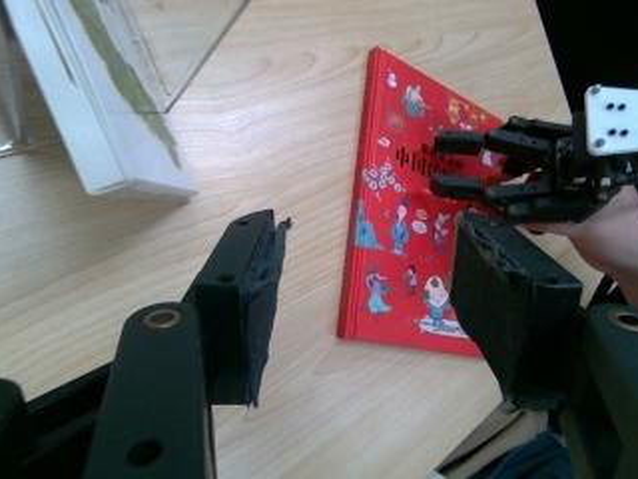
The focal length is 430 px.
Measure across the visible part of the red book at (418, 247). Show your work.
Actual size ≈ 24.3 cm
Opposite edges: (408, 346), (437, 82)
Size in pixels = √((437 - 408)² + (346 - 82)²) = 266 px
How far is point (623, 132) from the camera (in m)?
0.282
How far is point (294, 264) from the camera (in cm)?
31.0
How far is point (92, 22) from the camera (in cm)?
17.0
